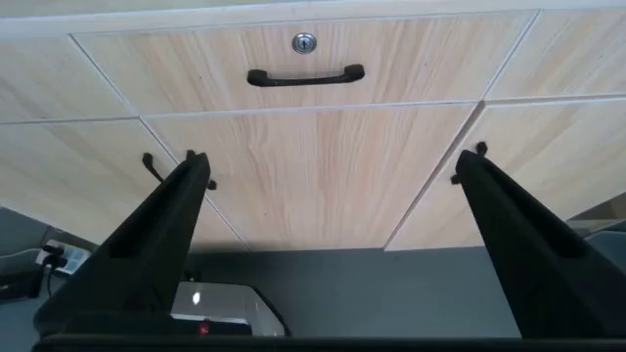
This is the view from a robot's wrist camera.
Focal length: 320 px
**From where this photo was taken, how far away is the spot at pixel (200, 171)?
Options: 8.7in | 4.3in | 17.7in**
4.3in

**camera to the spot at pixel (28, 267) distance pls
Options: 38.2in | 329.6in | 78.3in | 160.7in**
38.2in

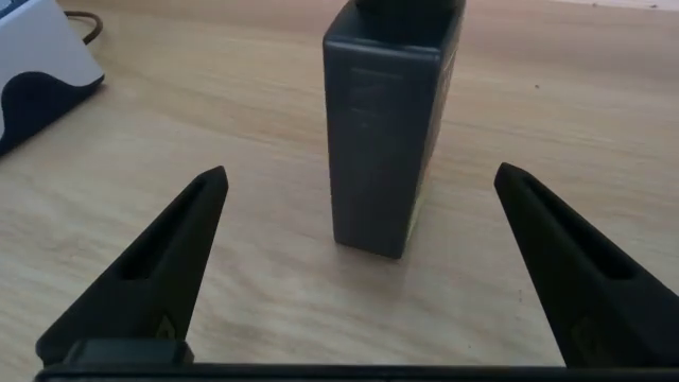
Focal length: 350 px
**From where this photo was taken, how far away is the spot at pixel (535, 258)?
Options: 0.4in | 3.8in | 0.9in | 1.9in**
3.8in

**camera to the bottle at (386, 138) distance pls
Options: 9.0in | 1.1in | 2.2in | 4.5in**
4.5in

